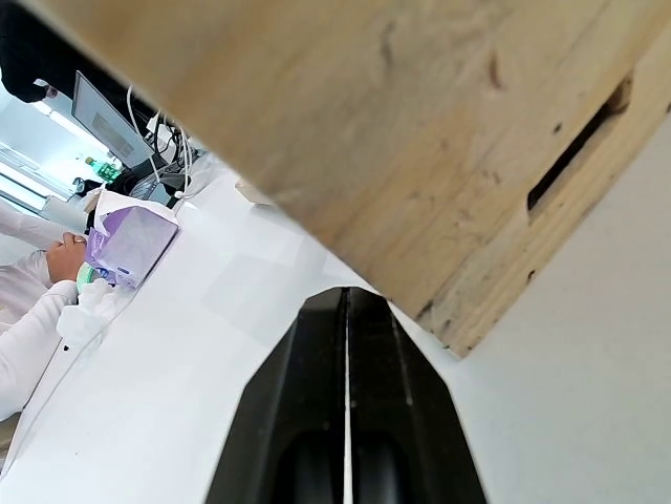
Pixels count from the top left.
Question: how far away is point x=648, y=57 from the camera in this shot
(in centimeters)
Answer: 7.4 cm from the camera.

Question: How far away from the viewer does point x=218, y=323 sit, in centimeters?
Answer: About 21.1 cm from the camera.

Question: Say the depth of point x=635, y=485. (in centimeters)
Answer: Around 6.1 cm.

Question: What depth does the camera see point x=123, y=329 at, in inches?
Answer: I'd estimate 13.9 in.

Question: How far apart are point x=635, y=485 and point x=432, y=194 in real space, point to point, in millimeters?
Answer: About 70 mm, straight-line.

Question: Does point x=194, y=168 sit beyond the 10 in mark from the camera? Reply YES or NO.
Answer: YES

